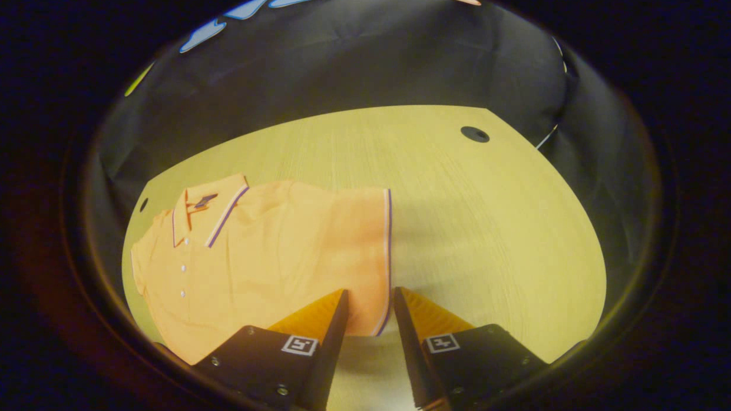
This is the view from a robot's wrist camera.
Range to the point at (264, 113), in centimeters?
32.0 centimeters.
Distance from camera to the table at (463, 228): does it exceed 21 centimeters? Reply YES or NO.
NO.
farther from camera: the shirt at (275, 251) or the point at (313, 206)?
The point at (313, 206).
which is deeper the point at (330, 234) or the point at (459, 324)
The point at (330, 234).
Estimate the distance between the camera and the point at (234, 279). (Unit: centimeters)
13.8 centimeters.
From the camera, how far is the point at (304, 249), in centimeters?
16.1 centimeters.
Between the point at (330, 234) and the point at (234, 279), what's the distance, in centimeters?
11.4 centimeters.
How far is it from the table at (463, 228) over to the shirt at (275, 251), in centimeters?
18.2 centimeters.
